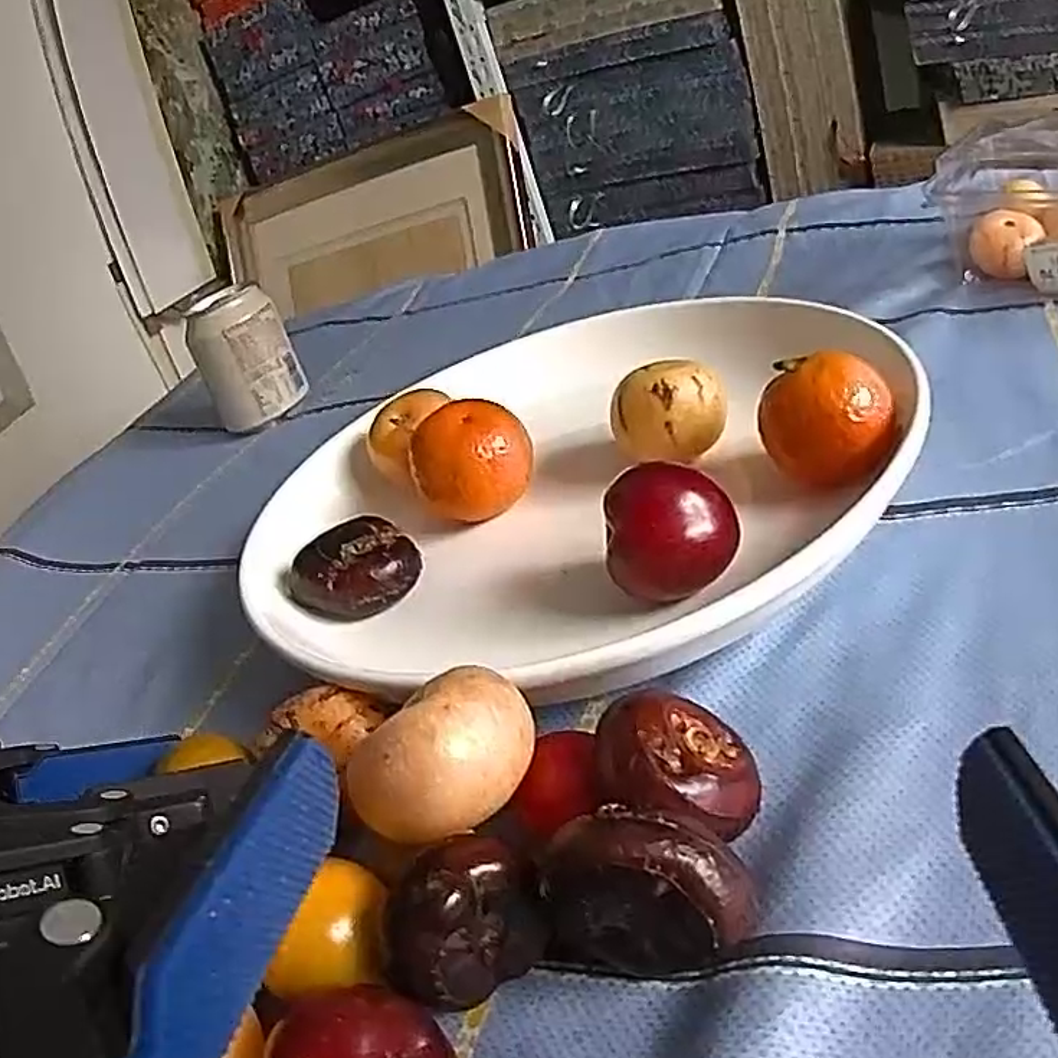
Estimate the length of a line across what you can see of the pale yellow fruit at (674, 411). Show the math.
Physical size: about 4.2 cm
Edges: (611, 411), (727, 411)
Size in pixels = 727 - 611 = 116 px
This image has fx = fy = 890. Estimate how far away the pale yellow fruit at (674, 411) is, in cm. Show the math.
Distance = focal length * physical size / size in pixels = 890 * 4.2 / 116 = 32.2 cm
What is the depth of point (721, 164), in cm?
136.1
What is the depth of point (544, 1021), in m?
0.17
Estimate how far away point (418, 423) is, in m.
0.35
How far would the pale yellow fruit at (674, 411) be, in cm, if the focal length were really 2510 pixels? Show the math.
Distance = focal length * physical size / size in pixels = 2510 * 4.2 / 116 = 90.9 cm
